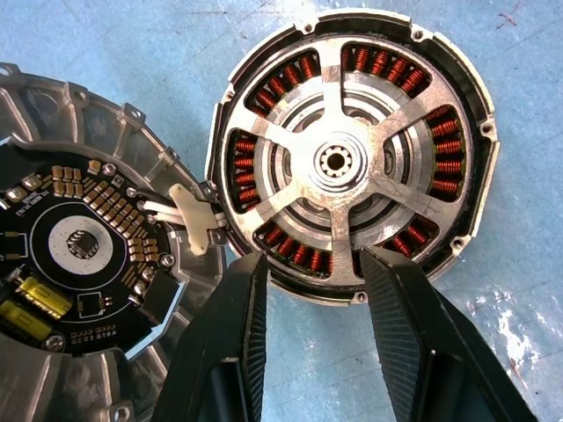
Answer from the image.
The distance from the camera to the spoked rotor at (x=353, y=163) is 11 cm.
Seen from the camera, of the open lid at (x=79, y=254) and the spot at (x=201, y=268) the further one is the spot at (x=201, y=268).
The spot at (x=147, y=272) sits 10 cm from the camera.
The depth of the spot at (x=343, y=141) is 11 cm.
